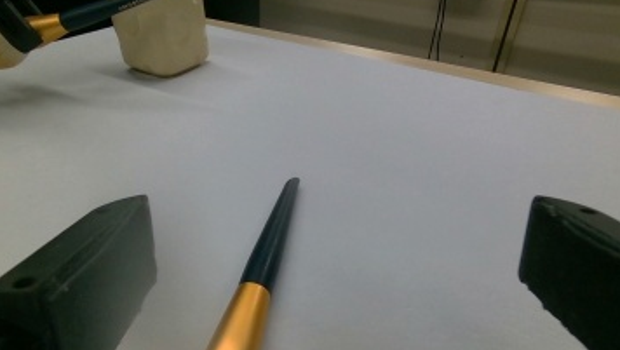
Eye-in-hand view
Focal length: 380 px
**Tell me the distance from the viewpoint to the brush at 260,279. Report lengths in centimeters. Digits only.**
18.2

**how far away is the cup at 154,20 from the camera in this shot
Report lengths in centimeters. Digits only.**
38.8

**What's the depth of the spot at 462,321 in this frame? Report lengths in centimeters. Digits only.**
18.0

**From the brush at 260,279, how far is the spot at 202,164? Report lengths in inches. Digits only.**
5.2

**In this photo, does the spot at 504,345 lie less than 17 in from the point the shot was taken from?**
yes

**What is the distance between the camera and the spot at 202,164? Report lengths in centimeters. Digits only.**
28.7

